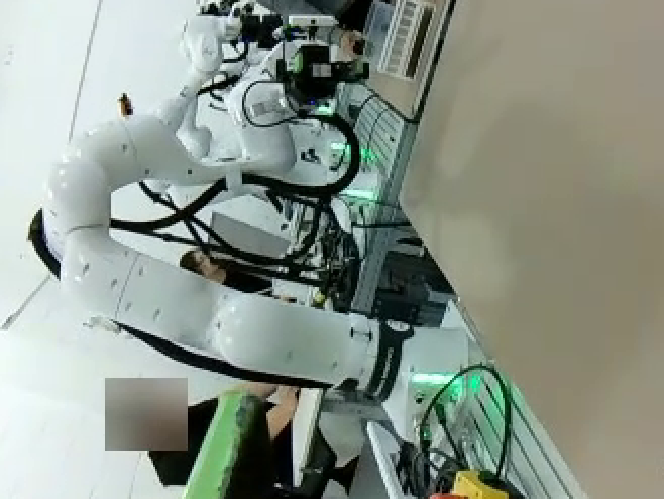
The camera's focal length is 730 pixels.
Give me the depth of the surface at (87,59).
~4396 mm
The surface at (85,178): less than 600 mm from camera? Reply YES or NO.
NO
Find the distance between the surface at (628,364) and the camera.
~458 mm
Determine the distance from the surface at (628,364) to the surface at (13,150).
~4756 mm
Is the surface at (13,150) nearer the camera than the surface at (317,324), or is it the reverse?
The surface at (317,324)
